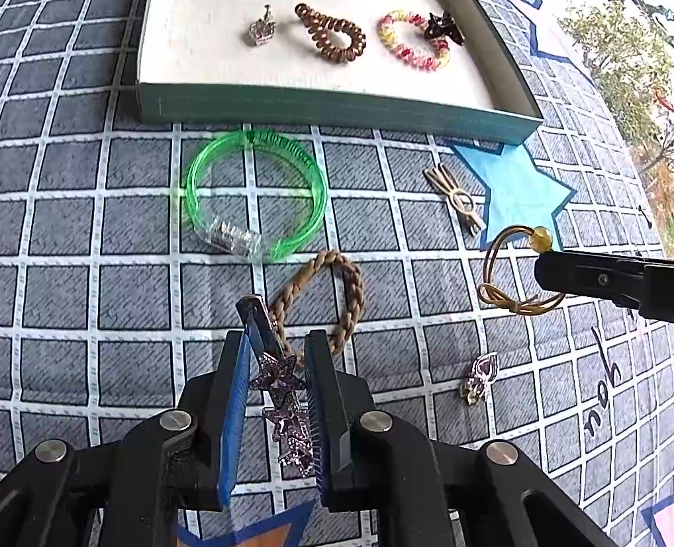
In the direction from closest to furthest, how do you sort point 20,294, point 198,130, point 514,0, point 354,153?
point 20,294 → point 198,130 → point 354,153 → point 514,0

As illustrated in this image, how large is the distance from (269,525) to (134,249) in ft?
0.517

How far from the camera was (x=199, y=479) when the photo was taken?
0.210 feet

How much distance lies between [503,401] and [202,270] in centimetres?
19.3

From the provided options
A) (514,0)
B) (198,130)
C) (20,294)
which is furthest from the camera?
(514,0)

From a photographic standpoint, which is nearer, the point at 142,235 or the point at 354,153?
the point at 142,235

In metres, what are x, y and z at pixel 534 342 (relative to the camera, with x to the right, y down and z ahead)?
(0.134, 0.048, 0.251)

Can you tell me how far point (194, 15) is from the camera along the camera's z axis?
25.1 cm

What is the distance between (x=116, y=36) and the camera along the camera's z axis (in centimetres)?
22.8

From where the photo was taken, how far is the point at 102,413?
163mm

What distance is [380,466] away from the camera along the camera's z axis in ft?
0.234

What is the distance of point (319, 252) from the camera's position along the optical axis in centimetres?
21.5

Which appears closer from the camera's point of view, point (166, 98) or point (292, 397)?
point (292, 397)

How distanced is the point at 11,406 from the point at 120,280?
0.297ft

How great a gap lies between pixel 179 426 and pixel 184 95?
18.7 centimetres

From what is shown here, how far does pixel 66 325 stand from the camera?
0.558ft

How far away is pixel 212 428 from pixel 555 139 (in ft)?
1.245

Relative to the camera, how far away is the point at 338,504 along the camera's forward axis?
68 millimetres

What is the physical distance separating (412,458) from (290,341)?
0.462 feet

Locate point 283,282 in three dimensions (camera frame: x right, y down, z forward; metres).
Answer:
(-0.028, 0.005, 0.213)

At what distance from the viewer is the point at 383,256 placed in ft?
0.771

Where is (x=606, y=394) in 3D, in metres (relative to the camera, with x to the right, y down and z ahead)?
(0.216, 0.099, 0.262)
